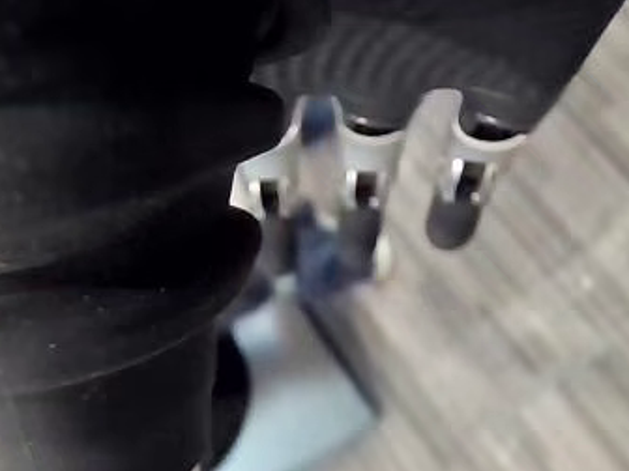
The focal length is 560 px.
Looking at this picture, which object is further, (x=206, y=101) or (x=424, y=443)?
(x=424, y=443)

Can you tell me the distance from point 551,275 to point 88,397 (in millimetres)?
759

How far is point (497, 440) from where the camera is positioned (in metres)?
0.892

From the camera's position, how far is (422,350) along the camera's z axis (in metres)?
0.979

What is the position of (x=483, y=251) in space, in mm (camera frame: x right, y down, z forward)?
(244, 23, 817)

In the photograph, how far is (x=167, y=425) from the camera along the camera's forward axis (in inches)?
2.65

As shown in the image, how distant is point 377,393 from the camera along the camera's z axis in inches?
44.34

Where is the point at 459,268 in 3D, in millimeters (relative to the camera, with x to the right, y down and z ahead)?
(221, 50, 860)

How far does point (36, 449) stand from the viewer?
2.43 inches

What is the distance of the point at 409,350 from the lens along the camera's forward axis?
1.008 m

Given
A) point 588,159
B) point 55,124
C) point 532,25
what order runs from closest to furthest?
point 55,124, point 532,25, point 588,159

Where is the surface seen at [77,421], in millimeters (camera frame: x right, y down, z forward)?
(-27, 21, 62)

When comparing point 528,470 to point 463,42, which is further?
point 528,470

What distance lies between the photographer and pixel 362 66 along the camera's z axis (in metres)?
0.078

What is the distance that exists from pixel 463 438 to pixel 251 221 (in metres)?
0.996

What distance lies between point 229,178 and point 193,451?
39 mm

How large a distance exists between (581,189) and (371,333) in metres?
0.518

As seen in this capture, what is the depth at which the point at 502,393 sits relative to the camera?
858mm

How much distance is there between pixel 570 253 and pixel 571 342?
125mm

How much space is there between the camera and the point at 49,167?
0.150ft

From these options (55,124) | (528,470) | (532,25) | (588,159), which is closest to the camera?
(55,124)

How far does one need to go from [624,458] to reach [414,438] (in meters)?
0.424

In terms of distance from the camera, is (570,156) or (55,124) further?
(570,156)
